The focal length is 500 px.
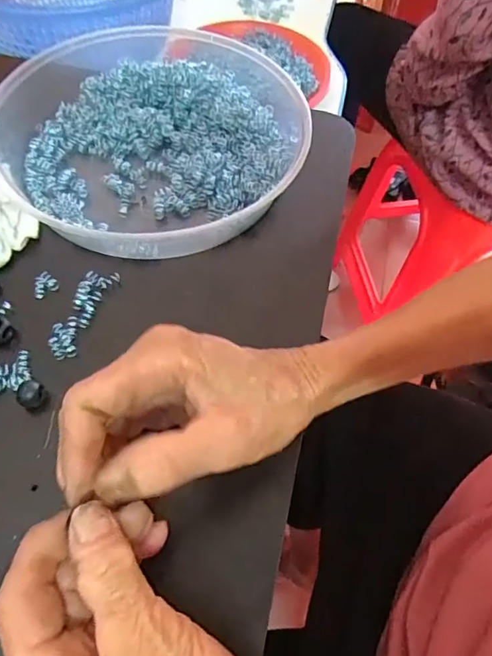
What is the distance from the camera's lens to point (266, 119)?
40.5cm

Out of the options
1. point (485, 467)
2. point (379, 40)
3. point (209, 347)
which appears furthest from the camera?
point (379, 40)

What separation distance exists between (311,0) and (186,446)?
77.7 cm

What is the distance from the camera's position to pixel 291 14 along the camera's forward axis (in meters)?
0.718

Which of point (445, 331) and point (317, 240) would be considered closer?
point (445, 331)

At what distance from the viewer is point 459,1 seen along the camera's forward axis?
1.694 feet

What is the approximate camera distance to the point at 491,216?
0.756m

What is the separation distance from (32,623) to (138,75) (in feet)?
1.277

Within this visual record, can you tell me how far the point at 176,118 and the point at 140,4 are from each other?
0.223m

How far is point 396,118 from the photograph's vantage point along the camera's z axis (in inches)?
31.32

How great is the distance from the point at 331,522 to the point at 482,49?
560 millimetres

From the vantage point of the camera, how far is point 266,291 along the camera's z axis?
0.347 metres

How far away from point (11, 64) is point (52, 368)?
12.91 inches

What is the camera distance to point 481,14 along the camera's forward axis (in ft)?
1.665

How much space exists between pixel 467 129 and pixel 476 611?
0.604 meters

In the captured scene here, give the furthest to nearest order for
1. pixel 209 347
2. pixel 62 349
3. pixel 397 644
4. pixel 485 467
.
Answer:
pixel 485 467 → pixel 397 644 → pixel 62 349 → pixel 209 347

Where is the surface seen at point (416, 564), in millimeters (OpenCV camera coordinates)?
(128, 177, 370)

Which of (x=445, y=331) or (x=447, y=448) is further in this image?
(x=447, y=448)

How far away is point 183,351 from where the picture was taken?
8.67 inches

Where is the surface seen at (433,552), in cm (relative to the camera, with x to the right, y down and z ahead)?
(13.6, 16.3, 35.8)

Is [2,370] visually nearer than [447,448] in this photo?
Yes

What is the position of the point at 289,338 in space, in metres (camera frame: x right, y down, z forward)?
(0.029, 0.007, 0.334)

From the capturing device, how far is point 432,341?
27.8 cm
